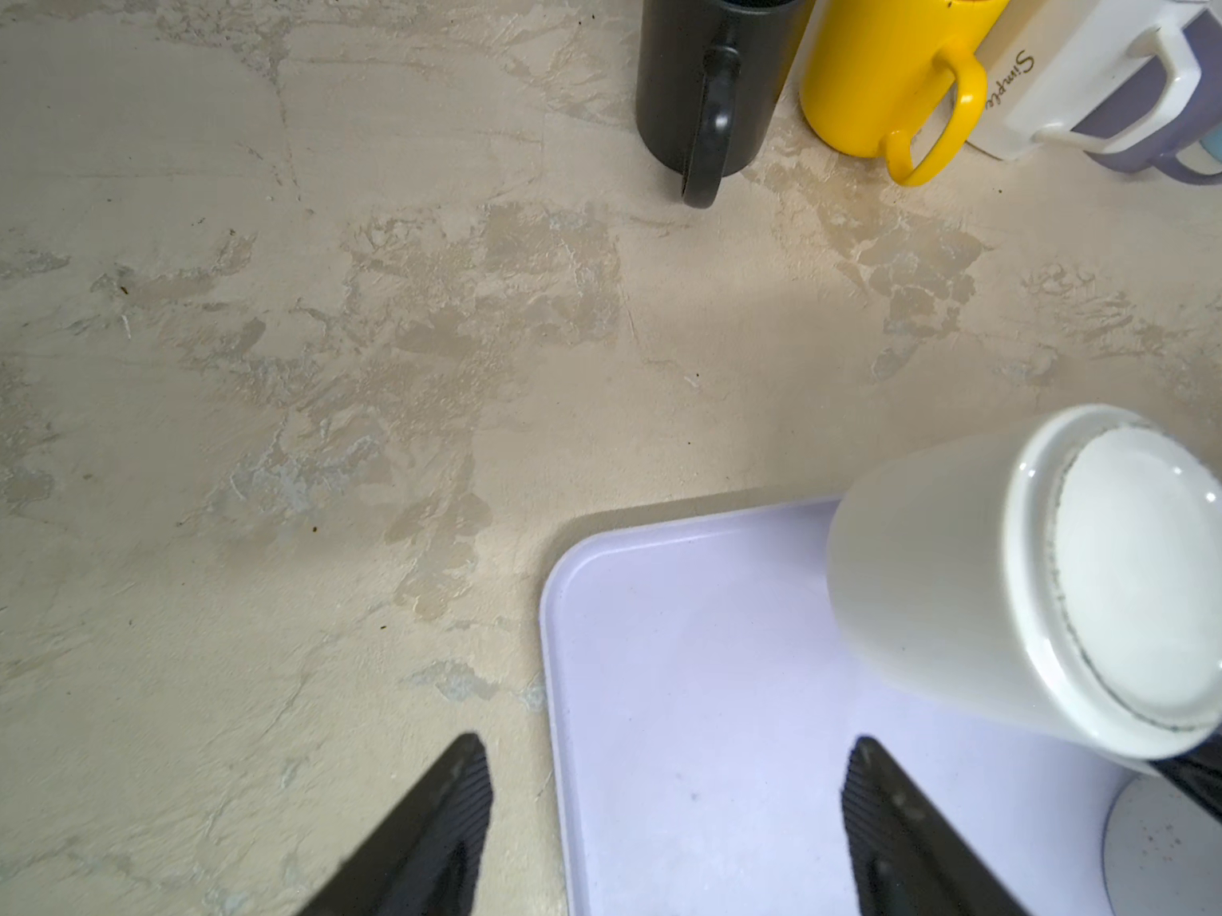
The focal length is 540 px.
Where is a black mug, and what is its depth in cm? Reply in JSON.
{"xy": [715, 48], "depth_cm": 23.8}
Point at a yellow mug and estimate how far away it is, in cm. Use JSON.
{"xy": [891, 54], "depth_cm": 26.4}
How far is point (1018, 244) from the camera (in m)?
0.338
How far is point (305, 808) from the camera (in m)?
0.228
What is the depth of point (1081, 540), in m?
0.124
